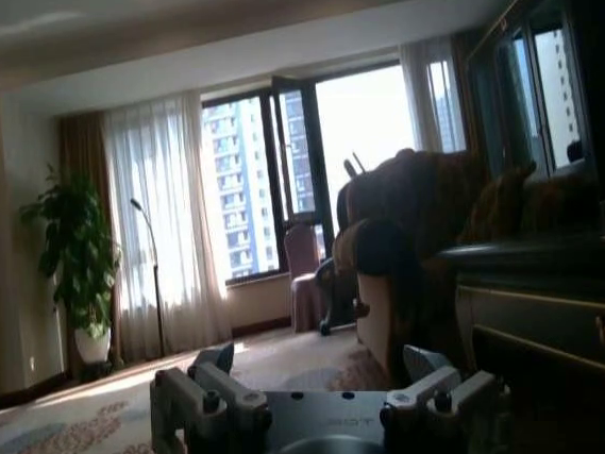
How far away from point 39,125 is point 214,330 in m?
2.464

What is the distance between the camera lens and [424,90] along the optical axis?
4.094m

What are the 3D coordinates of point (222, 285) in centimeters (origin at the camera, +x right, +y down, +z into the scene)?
(-93.4, 51.4, 400.4)

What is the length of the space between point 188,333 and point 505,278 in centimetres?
363.4

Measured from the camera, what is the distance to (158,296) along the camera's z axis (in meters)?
3.915

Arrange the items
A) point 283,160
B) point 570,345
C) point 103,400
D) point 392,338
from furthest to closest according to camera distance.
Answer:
1. point 283,160
2. point 103,400
3. point 392,338
4. point 570,345

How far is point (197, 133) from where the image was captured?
4102 mm

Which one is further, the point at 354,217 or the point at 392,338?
the point at 354,217

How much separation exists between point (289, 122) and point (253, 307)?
1.729 metres

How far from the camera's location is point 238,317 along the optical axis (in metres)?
4.034

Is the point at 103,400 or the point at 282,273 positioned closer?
the point at 103,400

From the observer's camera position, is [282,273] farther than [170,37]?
Yes

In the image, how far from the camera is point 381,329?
1696 millimetres

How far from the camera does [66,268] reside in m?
3.174

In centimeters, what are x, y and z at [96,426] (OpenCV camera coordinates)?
(-121.7, 88.4, 197.4)

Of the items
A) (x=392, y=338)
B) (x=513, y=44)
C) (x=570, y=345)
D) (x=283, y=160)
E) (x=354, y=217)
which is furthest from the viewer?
(x=283, y=160)

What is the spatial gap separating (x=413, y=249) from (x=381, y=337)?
0.382 meters

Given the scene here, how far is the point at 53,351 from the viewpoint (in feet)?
11.008

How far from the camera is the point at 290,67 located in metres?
4.022

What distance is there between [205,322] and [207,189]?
1.161 m

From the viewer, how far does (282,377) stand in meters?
2.193

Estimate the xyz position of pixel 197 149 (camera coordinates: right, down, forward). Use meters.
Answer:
(-1.250, -0.687, 4.085)

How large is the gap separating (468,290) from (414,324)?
46.9 centimetres
